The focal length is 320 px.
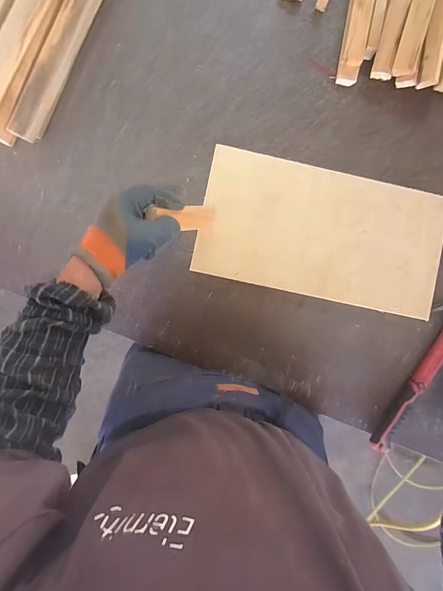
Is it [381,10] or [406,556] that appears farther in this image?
[406,556]

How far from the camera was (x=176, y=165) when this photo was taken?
0.569 metres

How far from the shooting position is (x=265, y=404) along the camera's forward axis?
44.3cm

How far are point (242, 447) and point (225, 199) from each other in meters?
0.397

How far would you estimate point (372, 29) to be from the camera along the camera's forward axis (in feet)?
1.703

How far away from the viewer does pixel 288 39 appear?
0.549 meters

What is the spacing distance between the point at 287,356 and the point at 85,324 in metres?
0.378

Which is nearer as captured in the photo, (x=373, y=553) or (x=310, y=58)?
(x=373, y=553)

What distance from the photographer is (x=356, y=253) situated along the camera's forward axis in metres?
0.572

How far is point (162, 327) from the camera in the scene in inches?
24.07

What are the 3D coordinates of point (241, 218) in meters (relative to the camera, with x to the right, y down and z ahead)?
(0.037, -0.139, 0.567)

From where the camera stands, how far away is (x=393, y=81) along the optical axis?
0.543m

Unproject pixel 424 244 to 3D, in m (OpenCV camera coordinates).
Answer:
(0.365, -0.092, 0.559)

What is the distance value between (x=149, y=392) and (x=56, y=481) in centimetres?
19.7

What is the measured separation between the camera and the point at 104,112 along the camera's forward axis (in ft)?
1.820

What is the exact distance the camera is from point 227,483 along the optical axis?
0.277 metres

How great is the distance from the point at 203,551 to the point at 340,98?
662mm

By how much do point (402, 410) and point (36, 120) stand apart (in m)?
0.821

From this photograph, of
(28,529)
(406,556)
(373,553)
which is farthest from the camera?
(406,556)

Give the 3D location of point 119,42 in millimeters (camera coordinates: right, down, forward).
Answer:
(-174, -436, 541)

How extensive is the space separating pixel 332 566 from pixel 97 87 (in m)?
0.698

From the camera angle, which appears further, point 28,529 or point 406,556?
point 406,556

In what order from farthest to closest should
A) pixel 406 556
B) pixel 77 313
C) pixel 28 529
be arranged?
pixel 406 556 → pixel 77 313 → pixel 28 529
